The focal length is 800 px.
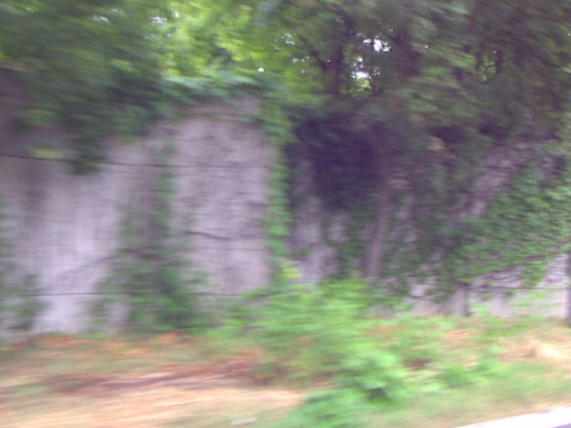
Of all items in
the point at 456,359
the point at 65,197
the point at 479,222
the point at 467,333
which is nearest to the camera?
the point at 456,359

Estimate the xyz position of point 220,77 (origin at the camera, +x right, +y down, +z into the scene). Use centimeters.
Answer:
(-80, -158, 974)

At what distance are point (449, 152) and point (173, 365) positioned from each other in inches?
279

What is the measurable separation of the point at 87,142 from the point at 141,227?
1699 mm

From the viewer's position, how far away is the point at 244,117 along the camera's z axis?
31.7ft

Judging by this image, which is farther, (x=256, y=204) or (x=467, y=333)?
(x=467, y=333)

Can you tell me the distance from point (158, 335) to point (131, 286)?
3.67 feet

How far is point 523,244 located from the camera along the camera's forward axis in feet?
43.5

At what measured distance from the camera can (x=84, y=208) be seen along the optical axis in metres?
9.37

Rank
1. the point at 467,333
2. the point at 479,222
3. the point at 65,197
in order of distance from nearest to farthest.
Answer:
the point at 65,197
the point at 467,333
the point at 479,222

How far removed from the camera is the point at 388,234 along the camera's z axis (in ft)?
43.7

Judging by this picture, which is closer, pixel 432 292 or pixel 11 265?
pixel 11 265

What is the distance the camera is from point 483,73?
1229 cm

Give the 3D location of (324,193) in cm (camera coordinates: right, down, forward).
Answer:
(60, -30, 1275)

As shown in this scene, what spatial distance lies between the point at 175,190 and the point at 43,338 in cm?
233

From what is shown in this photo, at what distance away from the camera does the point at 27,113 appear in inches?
284

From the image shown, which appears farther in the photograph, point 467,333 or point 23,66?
point 467,333

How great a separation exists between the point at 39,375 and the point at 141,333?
2511mm

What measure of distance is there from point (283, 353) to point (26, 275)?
3.09 m

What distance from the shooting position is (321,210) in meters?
12.6

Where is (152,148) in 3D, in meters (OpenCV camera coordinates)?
(-1.63, -0.76, 9.69)

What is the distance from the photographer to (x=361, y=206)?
13160mm

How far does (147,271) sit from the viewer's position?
945 centimetres
